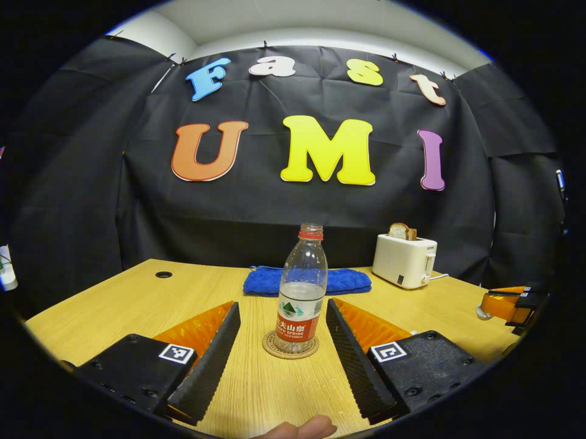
viewer distance to pixel 269,117	62.7 cm
the round coaster seen at 290,353 depth	20.9 cm
depth order pixel 258,253 vs pixel 238,284 - farther	Pixel 258,253
pixel 238,252 → the round coaster seen at 290,353 length	45.2 cm
pixel 238,252 depth from viewpoint	61.6 cm
depth of pixel 213,285	44.5 cm
camera range to pixel 289,335	20.9 cm
viewer distance to pixel 252,235	60.6 cm
